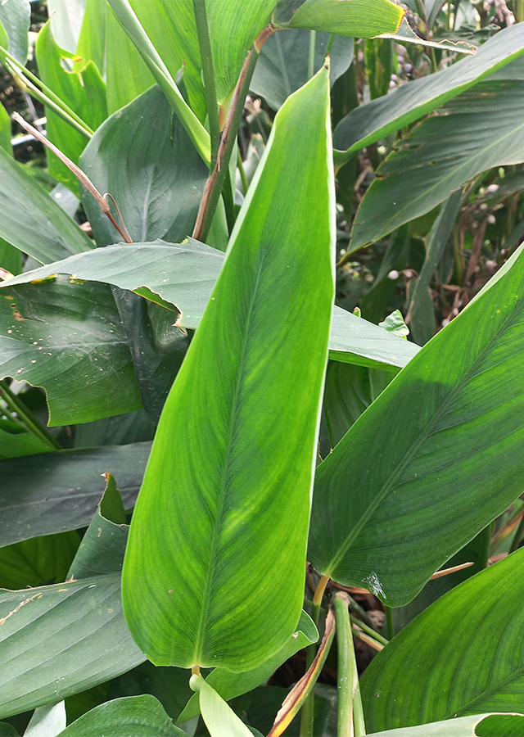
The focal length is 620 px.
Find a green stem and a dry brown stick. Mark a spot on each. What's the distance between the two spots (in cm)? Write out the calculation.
Green stem: at (225, 149), depth: about 42.0 cm
Dry brown stick: at (77, 174), depth: about 42.7 cm
Gap in the image plane: about 10.4 cm
Depth gap = 42.7 - 42.0 = 0.7 cm
Distance = sqrt(gap in the image plane^2 + depth gap^2) = sqrt(10.4^2 + 0.7^2) = 10.4 cm
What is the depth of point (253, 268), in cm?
26.2
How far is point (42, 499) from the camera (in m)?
0.471
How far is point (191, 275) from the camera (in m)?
0.379
